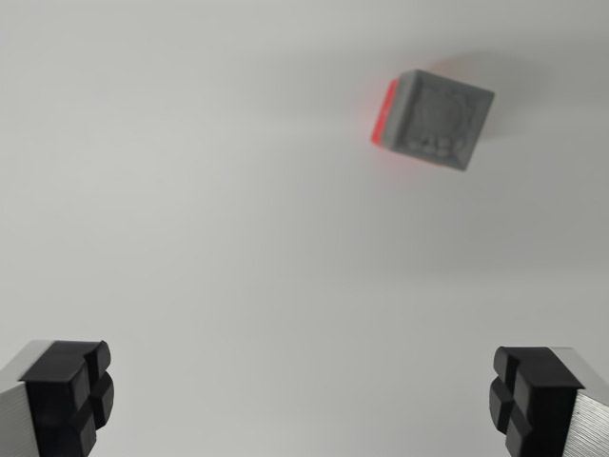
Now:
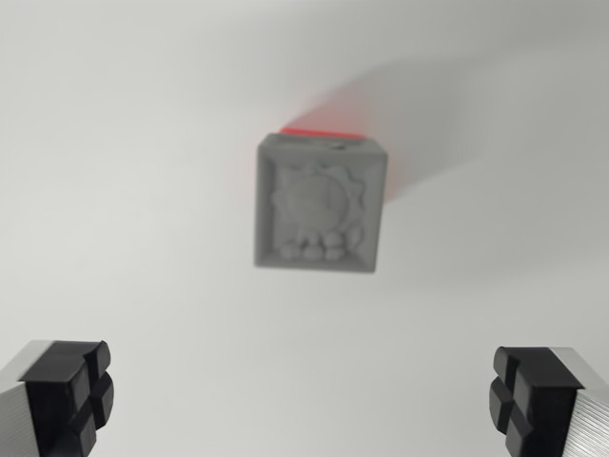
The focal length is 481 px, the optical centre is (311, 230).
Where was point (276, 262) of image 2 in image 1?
[404, 149]
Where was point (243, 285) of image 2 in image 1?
[331, 192]
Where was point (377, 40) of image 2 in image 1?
[475, 33]
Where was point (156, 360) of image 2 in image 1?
[250, 237]
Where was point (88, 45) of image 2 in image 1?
out of view
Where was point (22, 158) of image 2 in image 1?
[199, 58]
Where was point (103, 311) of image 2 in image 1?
[222, 189]
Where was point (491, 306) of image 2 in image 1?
[506, 248]
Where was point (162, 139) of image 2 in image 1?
[305, 68]
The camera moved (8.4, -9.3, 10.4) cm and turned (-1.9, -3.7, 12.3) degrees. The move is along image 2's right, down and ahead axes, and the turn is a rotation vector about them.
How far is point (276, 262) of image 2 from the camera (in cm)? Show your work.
In image 1: (404, 149)
Lens distortion: small
Without the rotation = (404, 149) rotated by (1.9, 3.7, -12.3) degrees = (416, 110)
Disparity in y = 110 - 262 = -152 px
Pixels from centre = 110 - 230 = -120 px
Depth = (focal length · move down - pixels from centre · move ahead) / disparity = (481 · (-9.3) - (-120) · 10.4) / (-152) = (-4473.3 - (-1248)) / (-152) = -3225.3 / (-152) = 21.2 cm
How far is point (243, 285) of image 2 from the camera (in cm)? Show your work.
In image 1: (331, 192)
Lens distortion: small
Without the rotation = (331, 192) rotated by (1.9, 3.7, -12.3) degrees = (352, 169)
Disparity in y = 169 - 285 = -116 px
Pixels from centre = 169 - 230 = -61 px
Depth = (focal length · move down - pixels from centre · move ahead) / disparity = (481 · (-9.3) - (-61) · 10.4) / (-116) = (-4473.3 - (-634.4)) / (-116) = -3838.9 / (-116) = 33.1 cm
